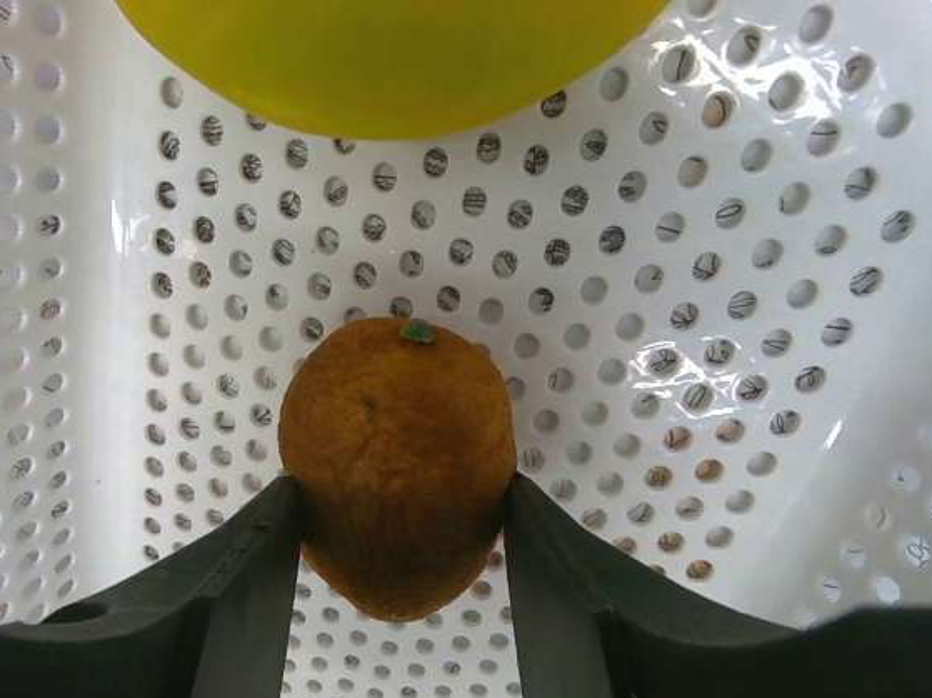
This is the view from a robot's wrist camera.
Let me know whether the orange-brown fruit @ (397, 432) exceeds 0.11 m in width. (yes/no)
no
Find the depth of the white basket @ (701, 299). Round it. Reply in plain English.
Along the camera's viewing axis, the white basket @ (701, 299) is 15 cm out.
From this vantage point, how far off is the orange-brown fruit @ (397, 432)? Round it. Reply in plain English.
Relative to the camera, the orange-brown fruit @ (397, 432) sits at a depth of 13 cm.
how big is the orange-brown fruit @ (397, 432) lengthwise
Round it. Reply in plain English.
Along its longest axis, the orange-brown fruit @ (397, 432) measures 6 cm.
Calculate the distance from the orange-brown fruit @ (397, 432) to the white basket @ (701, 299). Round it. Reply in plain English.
The real-world distance between the orange-brown fruit @ (397, 432) and the white basket @ (701, 299) is approximately 8 cm.
